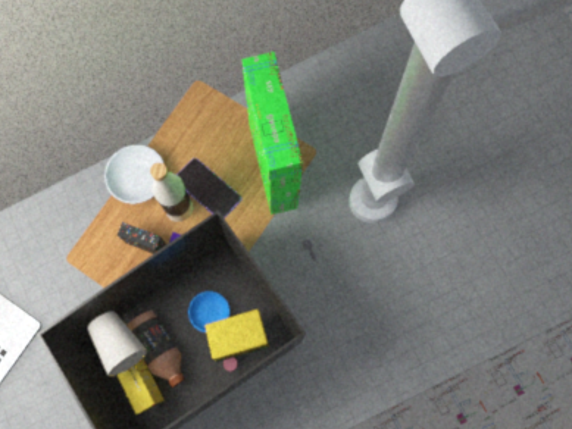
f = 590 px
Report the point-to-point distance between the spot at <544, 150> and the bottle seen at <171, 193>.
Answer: approx 0.77 metres
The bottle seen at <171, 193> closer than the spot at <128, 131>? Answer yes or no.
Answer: yes
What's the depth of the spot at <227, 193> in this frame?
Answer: 1.26 metres.
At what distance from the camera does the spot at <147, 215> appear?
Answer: About 1.25 metres from the camera.
